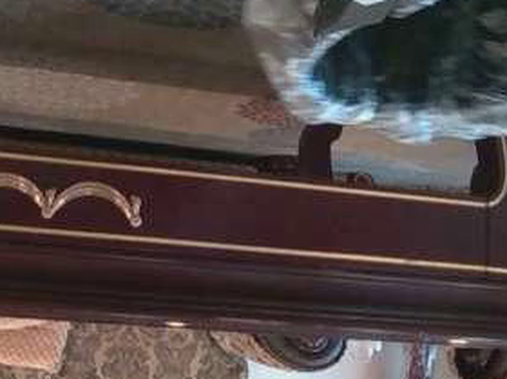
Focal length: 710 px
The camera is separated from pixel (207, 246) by 3 ft.
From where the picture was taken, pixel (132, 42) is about 4 ft away.
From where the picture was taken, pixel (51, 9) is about 4 ft away.
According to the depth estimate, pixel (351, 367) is 11 ft from the camera.
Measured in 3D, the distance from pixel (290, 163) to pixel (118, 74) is 3 ft.
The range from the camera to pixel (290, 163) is 7 ft.
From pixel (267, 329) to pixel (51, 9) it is 2 ft.
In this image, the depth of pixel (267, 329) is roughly 3 ft.
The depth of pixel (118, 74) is 5 ft.
